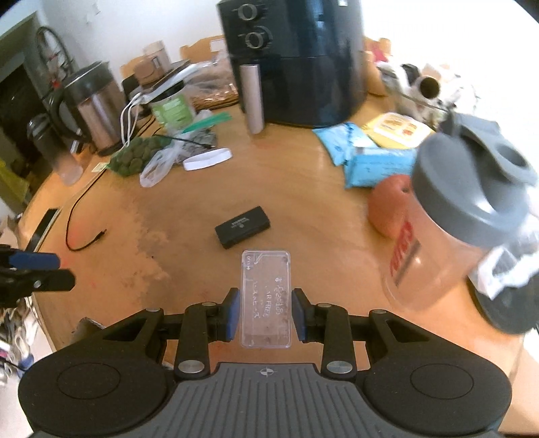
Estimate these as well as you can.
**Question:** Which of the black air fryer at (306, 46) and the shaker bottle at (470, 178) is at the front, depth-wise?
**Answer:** The shaker bottle

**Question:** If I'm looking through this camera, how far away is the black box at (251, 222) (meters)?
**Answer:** About 0.328 meters

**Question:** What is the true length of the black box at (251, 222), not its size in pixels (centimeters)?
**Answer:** About 6.9 centimeters

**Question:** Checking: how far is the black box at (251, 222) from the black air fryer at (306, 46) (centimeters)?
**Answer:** About 30.3 centimeters

